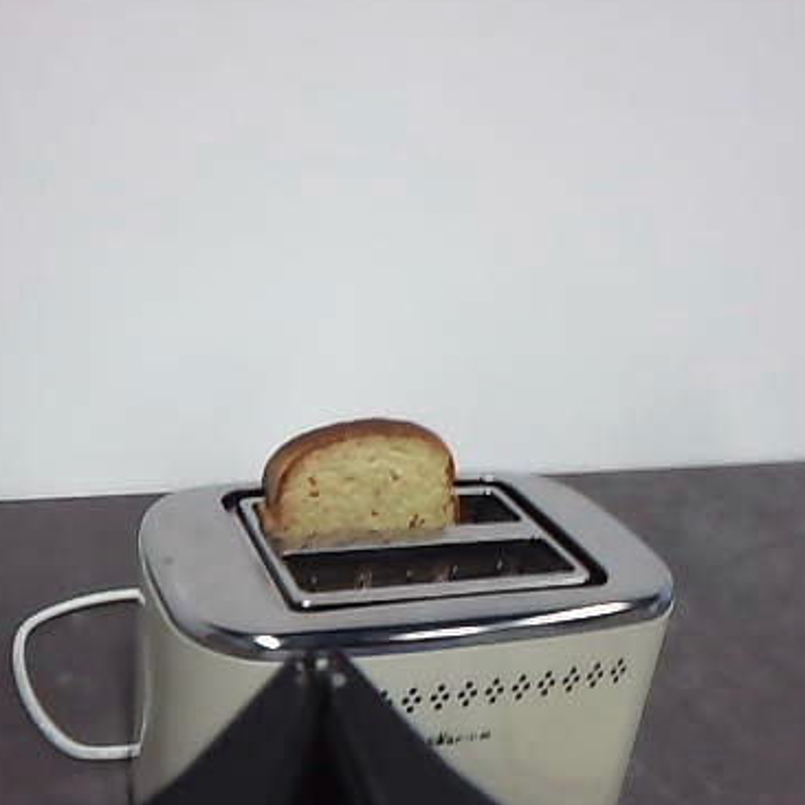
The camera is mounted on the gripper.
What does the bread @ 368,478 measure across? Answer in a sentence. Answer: I'd put it at 58 millimeters.
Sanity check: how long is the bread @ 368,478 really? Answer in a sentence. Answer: It's about 97 millimeters long.
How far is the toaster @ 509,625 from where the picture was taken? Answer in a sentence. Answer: I'd say 429 millimeters.
